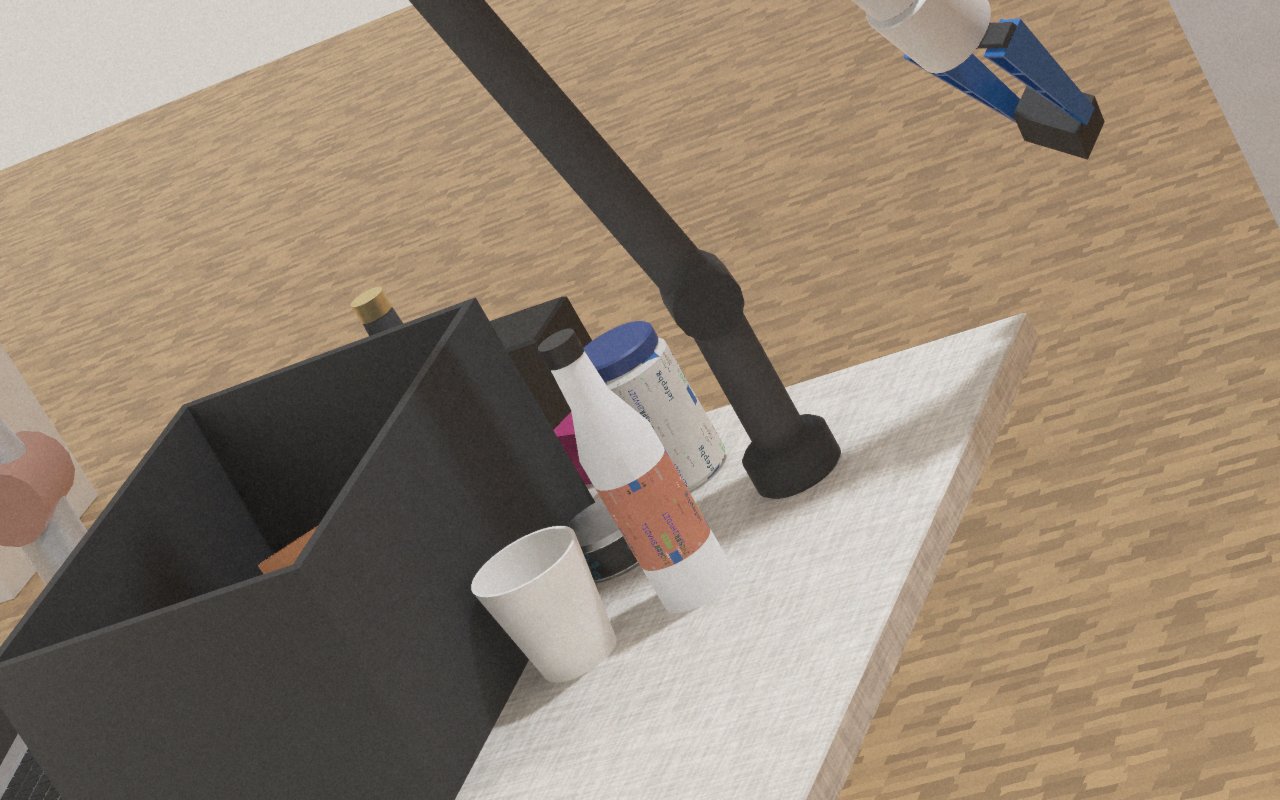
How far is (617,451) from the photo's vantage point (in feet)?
8.501

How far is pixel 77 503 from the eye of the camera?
5.916 metres

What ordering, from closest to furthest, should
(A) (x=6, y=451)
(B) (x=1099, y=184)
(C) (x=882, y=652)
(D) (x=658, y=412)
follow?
1. (C) (x=882, y=652)
2. (D) (x=658, y=412)
3. (A) (x=6, y=451)
4. (B) (x=1099, y=184)

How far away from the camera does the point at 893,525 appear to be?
8.512ft

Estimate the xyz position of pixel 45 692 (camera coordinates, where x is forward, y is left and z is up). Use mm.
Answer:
(2603, 442, -217)

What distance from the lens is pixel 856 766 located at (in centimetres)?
384.1

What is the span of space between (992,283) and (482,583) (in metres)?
2.283

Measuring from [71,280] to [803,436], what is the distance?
4773mm

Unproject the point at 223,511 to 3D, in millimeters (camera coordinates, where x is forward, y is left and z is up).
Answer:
(2928, 348, -93)

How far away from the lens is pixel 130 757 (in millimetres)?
2612

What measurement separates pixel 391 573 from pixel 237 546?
386 millimetres

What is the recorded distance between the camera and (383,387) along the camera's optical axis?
2861 mm

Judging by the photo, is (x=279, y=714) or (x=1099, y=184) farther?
(x=1099, y=184)

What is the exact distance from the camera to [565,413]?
4.270 meters

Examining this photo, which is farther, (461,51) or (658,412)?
(658,412)

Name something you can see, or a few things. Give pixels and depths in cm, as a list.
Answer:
- block [1057, 125]: 267.7 cm
- bottle [638, 483]: 260.0 cm

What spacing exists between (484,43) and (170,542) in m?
0.533

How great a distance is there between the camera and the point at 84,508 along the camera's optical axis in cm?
592.8
